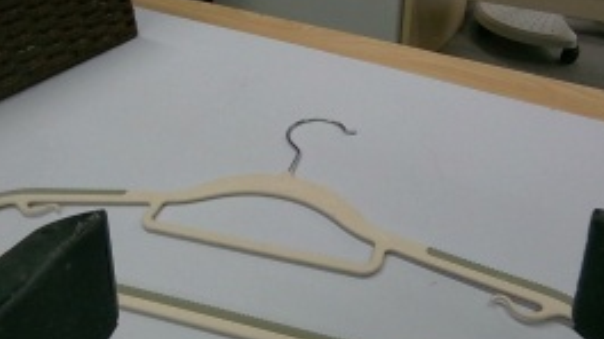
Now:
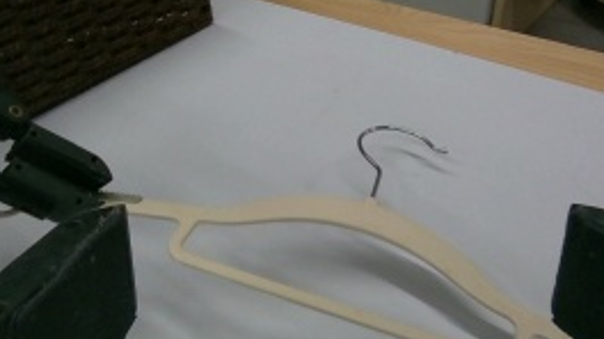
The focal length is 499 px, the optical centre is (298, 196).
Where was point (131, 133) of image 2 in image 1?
[66, 122]
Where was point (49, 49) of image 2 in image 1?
out of view
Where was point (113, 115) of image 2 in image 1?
[49, 109]
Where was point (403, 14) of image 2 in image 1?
[304, 30]
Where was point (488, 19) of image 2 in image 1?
[397, 46]
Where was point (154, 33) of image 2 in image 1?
[85, 42]
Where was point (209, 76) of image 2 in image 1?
[135, 77]
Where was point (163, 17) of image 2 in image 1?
[93, 28]
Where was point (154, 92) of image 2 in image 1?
[86, 90]
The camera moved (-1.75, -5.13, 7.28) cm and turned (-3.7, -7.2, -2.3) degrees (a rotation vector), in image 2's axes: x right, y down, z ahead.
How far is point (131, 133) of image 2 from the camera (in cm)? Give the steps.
Match in image 1: (66, 122)
Lens distortion: small
With the camera's turn undone = (66, 122) rotated by (3.7, 7.2, 2.3) degrees = (140, 85)
Shift in y = 85 - 133 = -48 px
Pixels from centre = 85 - 196 = -111 px
Depth = (focal length * move down - pixels from centre * move ahead) / shift = (499 * (-5.13) - (-111) * 7.28) / (-48) = (-2559.87 - (-808.08)) / (-48) = -1751.79 / (-48) = 36.5 cm
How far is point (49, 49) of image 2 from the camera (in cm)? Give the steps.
Match in image 1: out of view, so can't triangulate
Estimated depth: about 37.2 cm
